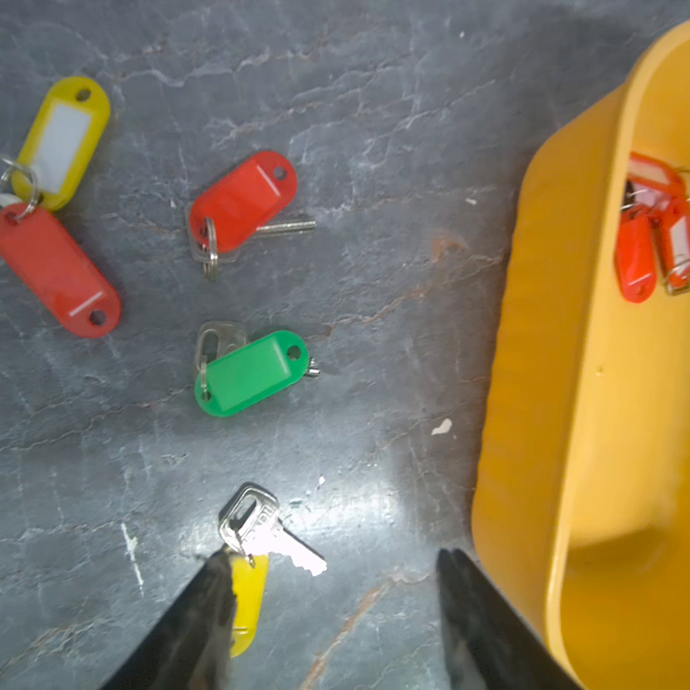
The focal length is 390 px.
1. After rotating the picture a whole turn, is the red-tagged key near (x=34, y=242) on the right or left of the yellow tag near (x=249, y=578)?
left
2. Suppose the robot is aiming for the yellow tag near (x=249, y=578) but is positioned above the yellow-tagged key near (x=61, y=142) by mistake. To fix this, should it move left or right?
right
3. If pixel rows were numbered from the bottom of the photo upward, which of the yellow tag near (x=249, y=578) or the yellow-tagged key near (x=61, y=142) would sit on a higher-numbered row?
the yellow-tagged key
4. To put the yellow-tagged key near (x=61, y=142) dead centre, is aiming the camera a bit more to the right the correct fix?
no
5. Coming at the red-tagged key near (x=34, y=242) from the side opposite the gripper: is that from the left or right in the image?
left
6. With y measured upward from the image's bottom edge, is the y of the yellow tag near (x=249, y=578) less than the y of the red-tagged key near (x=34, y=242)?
yes
